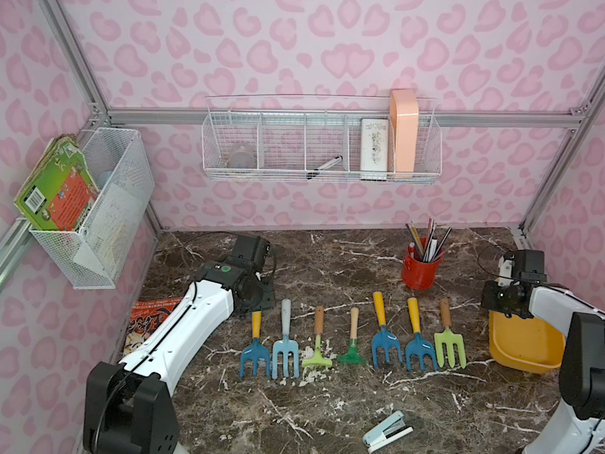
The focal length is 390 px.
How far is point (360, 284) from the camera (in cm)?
109.8
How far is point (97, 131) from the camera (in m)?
0.898
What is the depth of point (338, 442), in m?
0.828
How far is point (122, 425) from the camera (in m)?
0.460
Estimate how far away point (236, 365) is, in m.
0.941
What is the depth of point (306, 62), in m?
0.898
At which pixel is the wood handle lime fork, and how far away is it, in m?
(448, 337), 0.985 m
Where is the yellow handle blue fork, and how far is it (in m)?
(384, 338), 0.979 m
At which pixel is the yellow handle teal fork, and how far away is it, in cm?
(253, 351), 96.4 cm
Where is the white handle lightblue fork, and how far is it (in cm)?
(285, 346), 97.2 cm
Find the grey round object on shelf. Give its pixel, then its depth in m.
(240, 159), 0.979 m
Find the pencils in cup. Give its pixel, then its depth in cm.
(434, 250), 103.6 cm
